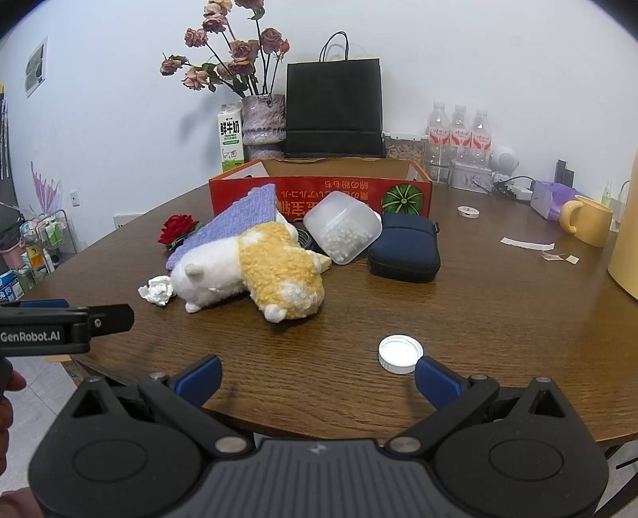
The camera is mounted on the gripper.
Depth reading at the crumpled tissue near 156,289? around 9.9 inches
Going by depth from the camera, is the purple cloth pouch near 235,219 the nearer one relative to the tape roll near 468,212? yes
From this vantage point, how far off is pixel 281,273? around 8.1 inches
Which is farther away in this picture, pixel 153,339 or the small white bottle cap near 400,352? pixel 153,339
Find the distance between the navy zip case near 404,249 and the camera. around 11.2 inches
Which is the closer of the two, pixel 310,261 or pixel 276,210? pixel 310,261
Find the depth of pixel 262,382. around 7.1 inches
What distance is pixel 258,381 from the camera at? around 7.2 inches
